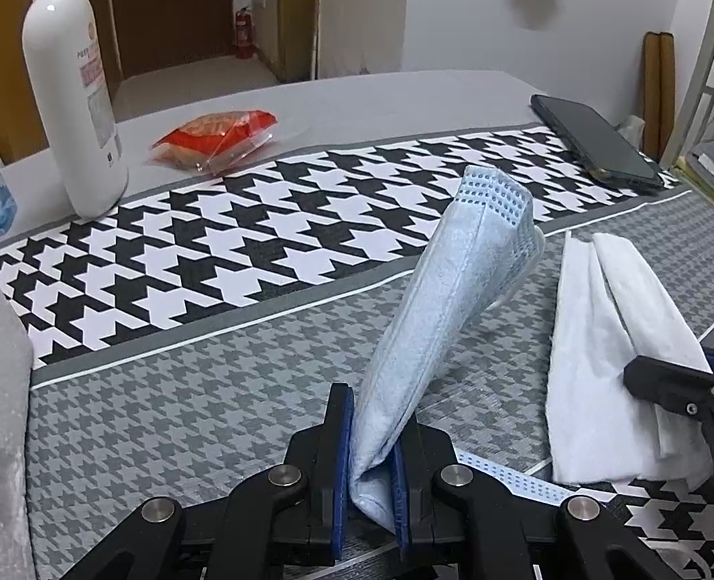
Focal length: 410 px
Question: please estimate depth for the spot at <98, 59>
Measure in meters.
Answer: ~0.186 meters

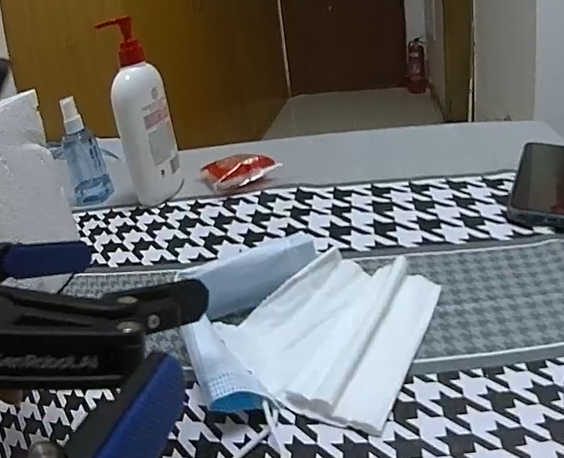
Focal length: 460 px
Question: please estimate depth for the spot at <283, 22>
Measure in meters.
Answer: ~3.653 meters

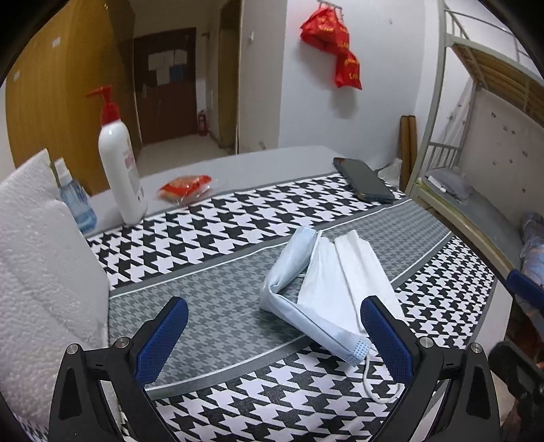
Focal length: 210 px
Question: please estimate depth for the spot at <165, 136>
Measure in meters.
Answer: ~2.979 meters

